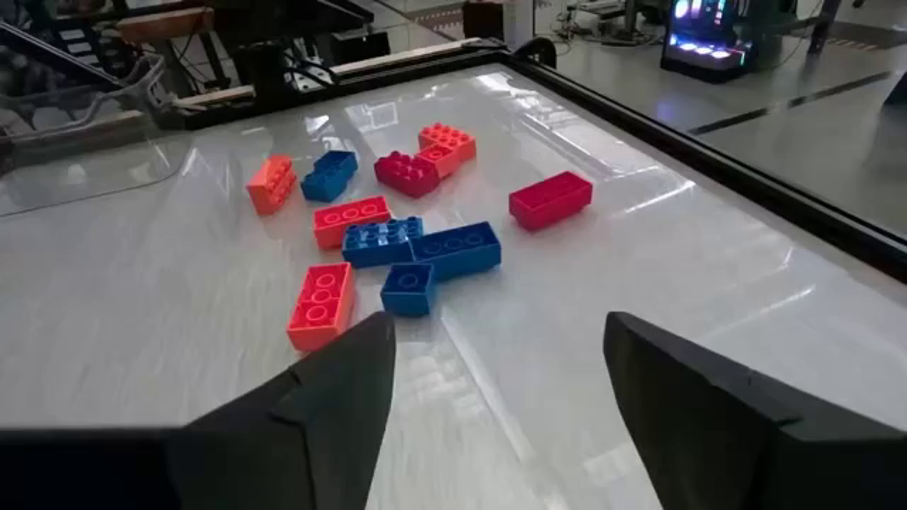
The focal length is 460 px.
**The long blue block located at (x=461, y=250): still ahead of the fingertips after they advance 33 cm in the direction they face?**
no

**How far is the orange block located at (x=269, y=186) from the end effector fingertips? Round it.**
39 cm

**Compute the lateral displacement of the long red block located at (x=556, y=197) from the center of the fingertips. Round it.**
7 cm right

**Along the viewing direction, how far away is the long red block located at (x=556, y=197)? Round it.**
38 cm

**What's the approach-axis offset to the blue brick located at (x=376, y=241) from the fingertips? Round it.**
25 cm

**How far left or right should I steer the arm to line up with the blue brick located at (x=376, y=241)? Round it.**
7 cm left

